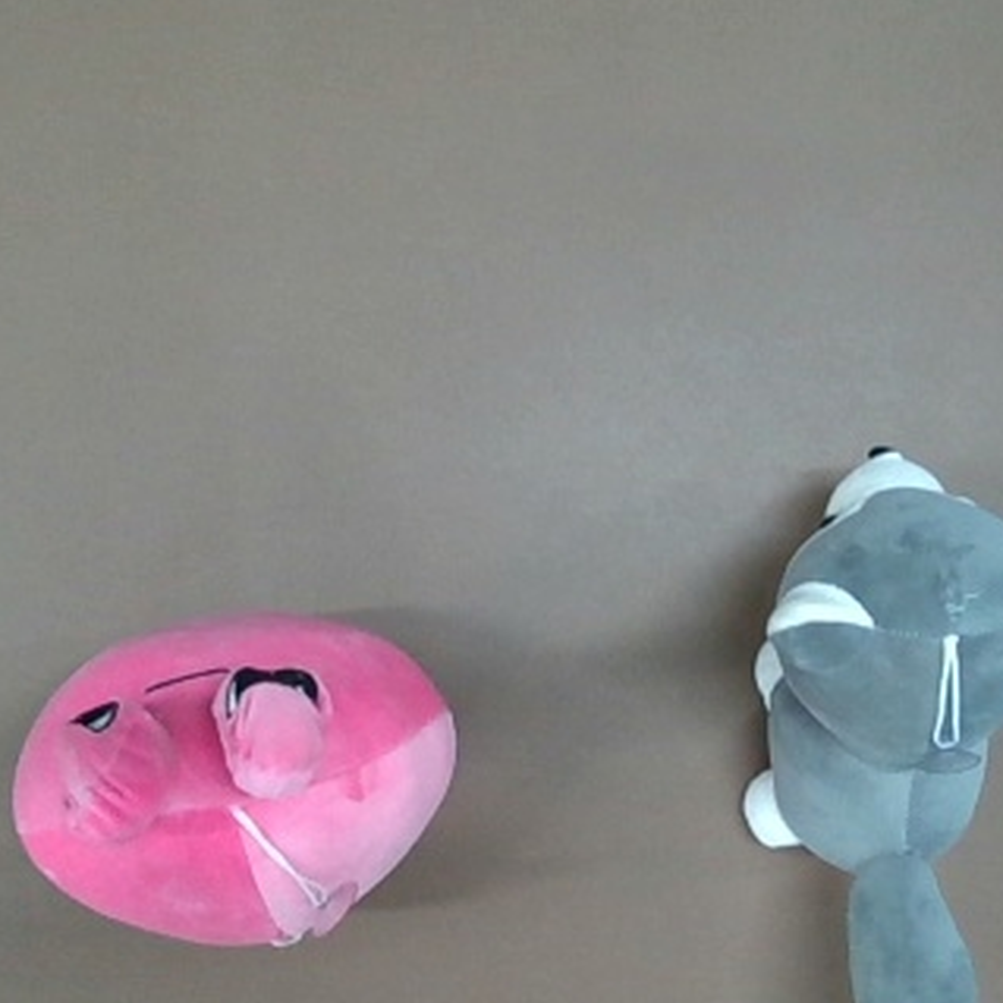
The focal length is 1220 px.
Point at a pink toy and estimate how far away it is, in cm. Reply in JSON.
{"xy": [234, 781], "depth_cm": 44.7}
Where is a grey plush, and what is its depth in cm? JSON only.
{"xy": [903, 740], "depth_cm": 49.9}
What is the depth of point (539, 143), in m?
0.601
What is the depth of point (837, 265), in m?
0.610
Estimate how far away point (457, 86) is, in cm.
59.8
